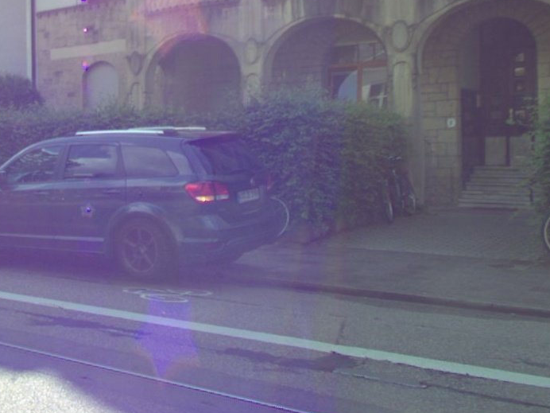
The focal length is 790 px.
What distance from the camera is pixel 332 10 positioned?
1567 centimetres

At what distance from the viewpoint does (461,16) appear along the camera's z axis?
53.2ft

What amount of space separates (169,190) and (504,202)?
9.25 meters

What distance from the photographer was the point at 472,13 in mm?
16179

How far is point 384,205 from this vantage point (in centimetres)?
1384

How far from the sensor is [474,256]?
10.9 m

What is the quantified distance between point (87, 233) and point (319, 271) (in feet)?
9.11

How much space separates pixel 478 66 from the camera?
1776 centimetres

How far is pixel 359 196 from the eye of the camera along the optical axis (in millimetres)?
13386

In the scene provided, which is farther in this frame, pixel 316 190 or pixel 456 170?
pixel 456 170

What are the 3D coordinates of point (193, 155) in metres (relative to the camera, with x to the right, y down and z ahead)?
(-0.86, -0.52, 8.46)

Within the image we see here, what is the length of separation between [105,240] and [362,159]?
5.39m

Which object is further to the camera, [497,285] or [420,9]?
[420,9]

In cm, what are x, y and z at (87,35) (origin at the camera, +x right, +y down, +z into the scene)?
(-509, -459, 2128)

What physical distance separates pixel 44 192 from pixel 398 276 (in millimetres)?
4091

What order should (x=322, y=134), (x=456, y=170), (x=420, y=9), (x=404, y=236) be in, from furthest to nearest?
(x=456, y=170), (x=420, y=9), (x=404, y=236), (x=322, y=134)

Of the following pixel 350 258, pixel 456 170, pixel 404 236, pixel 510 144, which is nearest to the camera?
pixel 350 258

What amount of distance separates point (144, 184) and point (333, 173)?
13.0 feet

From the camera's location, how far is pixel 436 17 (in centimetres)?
1495

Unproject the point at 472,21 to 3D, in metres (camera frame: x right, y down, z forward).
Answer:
(3.64, -3.45, 16.18)

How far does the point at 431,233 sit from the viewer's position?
1292cm

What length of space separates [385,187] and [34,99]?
340 inches

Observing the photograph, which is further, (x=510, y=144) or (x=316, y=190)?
(x=510, y=144)
